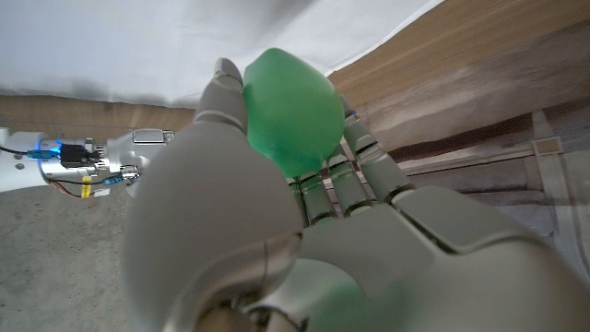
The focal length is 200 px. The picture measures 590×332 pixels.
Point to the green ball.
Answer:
(294, 109)

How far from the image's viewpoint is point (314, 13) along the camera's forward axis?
0.805ft

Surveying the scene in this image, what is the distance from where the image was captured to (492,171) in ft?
1.27

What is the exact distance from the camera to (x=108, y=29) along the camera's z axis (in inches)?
9.11

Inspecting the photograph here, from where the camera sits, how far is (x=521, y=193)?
0.36 m

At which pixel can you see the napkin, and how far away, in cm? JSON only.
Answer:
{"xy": [138, 37], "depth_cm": 24.8}

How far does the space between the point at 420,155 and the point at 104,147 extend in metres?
0.65

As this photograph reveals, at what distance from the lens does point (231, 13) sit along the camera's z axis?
0.756 feet

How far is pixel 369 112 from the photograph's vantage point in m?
0.59

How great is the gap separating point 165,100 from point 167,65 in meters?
0.13

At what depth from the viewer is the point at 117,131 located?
57.2cm

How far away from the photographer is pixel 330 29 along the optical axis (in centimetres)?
27.6

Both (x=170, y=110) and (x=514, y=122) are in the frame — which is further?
(x=170, y=110)

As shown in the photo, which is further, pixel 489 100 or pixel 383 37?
pixel 489 100

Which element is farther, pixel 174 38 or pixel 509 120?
pixel 509 120

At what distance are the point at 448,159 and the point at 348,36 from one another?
340mm

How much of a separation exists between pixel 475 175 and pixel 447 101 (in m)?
0.16

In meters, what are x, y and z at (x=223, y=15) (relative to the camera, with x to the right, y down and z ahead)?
(-0.075, -0.162, 0.232)

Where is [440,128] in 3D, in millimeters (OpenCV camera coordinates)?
(339, -89, 465)
